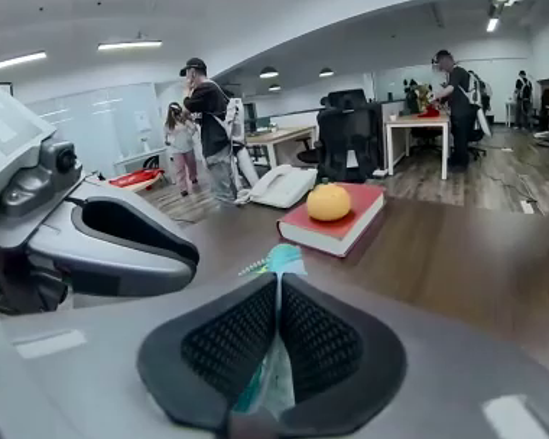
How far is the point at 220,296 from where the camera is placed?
0.09m

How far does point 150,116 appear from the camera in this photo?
440.0cm

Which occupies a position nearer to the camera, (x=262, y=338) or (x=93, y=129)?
(x=262, y=338)

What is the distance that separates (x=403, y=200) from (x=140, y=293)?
0.65 meters

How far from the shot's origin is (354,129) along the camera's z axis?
1661 millimetres

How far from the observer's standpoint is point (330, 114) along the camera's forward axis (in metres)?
1.62

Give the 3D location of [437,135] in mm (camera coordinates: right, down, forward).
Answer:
(2747, -1303, 2914)

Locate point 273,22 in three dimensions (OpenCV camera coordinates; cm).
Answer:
(-3.9, -303.7, 251.3)

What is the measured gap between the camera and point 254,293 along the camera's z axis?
0.10 m

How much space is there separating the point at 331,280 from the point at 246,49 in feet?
13.89

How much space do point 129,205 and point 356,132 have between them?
1.87m

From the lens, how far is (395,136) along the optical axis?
266.9 cm

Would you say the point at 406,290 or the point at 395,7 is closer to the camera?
the point at 406,290

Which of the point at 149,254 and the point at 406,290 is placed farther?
the point at 406,290

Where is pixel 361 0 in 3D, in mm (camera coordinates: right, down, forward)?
(1048, -2533, 1636)

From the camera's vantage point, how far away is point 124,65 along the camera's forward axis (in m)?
3.59

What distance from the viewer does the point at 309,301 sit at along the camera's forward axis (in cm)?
8.9

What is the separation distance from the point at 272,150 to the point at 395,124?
158.1 centimetres

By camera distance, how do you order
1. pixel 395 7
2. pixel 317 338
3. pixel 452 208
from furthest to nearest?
pixel 395 7 > pixel 452 208 > pixel 317 338

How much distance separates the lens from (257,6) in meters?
2.48

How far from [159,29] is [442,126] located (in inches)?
228.12

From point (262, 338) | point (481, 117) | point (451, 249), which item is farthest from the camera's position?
point (481, 117)

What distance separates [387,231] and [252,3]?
4.17m
